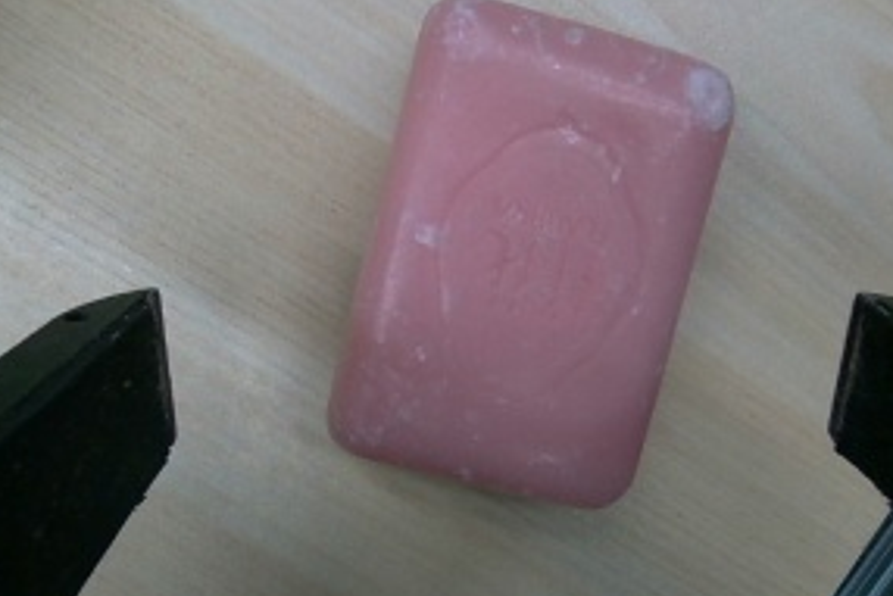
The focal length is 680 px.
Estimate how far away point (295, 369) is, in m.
0.133
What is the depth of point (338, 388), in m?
0.109
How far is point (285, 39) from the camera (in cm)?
12.9
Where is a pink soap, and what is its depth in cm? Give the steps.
Location: (532, 244)
Endpoints: (465, 481), (589, 27)
Apparent span = sqrt((589 - 465)^2 + (481 - 27)^2) = 471 px
Real span: about 7.4 cm
Depth = focal length * real span / apparent span = 680 * 7.4 / 471 = 10.7 cm
